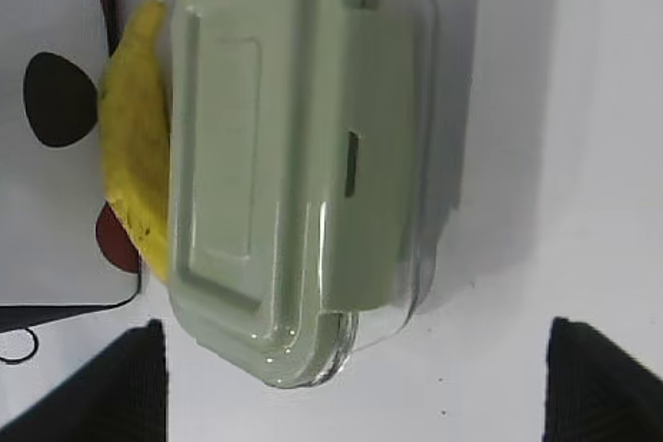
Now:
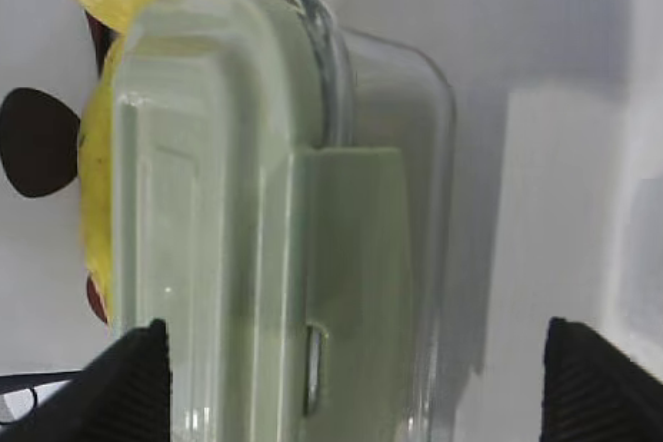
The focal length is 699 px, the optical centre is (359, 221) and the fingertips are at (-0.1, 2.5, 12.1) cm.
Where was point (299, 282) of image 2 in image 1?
[343, 101]
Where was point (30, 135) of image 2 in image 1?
[52, 93]
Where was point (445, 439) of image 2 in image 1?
[429, 268]
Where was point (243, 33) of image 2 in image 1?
out of view
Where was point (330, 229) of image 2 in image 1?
[366, 68]
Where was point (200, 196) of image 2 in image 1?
[261, 67]
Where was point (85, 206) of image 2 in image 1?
[106, 148]
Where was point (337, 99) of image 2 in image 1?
out of view
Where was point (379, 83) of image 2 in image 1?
out of view
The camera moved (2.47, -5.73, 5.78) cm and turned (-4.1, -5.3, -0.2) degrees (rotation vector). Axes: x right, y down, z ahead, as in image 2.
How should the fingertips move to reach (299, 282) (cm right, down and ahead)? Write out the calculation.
In image 1: (343, 101)
Lens distortion: small
Corrected for the turn = (343, 101) rotated by (4.1, 5.3, 0.2) degrees = (409, 48)
Shift in y = 48 − 282 = -234 px
Pixels from centre = 48 − 221 = -173 px
Depth = (focal length × move down − pixels from centre × move ahead) ÷ shift = (699 × (-5.73) − (-173) × 5.78) ÷ (-234) = (-4005.27 − (-999.94)) ÷ (-234) = -3005.33 ÷ (-234) = 12.8 cm
Right of the camera = (x − centre x) × depth ÷ focal length = (299 − 359) × 12.8 ÷ 699 = -1.1 cm
Down from the camera = (y − centre y) × depth ÷ focal length = (282 − 221) × 12.8 ÷ 699 = 1.1 cm
From the fingertips = (right, down, depth) − fingertips = (-1.1, 1.1, 12.8) − (-0.1, 2.5, 12.1) = (-1.0, -1.4, 0.7) cm
Between the fingers? maybe
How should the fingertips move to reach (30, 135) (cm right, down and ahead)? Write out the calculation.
In image 1: (52, 93)
Lens distortion: small
Corrected for the turn = (52, 93) rotated by (4.1, 5.3, 0.2) degrees = (123, 45)
Shift in x = 123 − 30 = 93 px
Pixels from centre = 123 − 359 = -236 px
Depth = (focal length × move right − pixels from centre × move ahead) ÷ shift = (699 × 2.47 − (-236) × 5.78) ÷ 93 = (1726.53 − (-1364.08)) ÷ 93 = 3090.61 ÷ 93 = 33.2 cm
Right of the camera ≈ -15.4 cm
Down from the camera ≈ -4.0 cm
From the fingertips = (right, down, depth) − fingertips = (-15.4, -4.0, 33.2) − (-0.1, 2.5, 12.1) = (-15.3, -6.5, 21.1) cm
Between the fingers? no
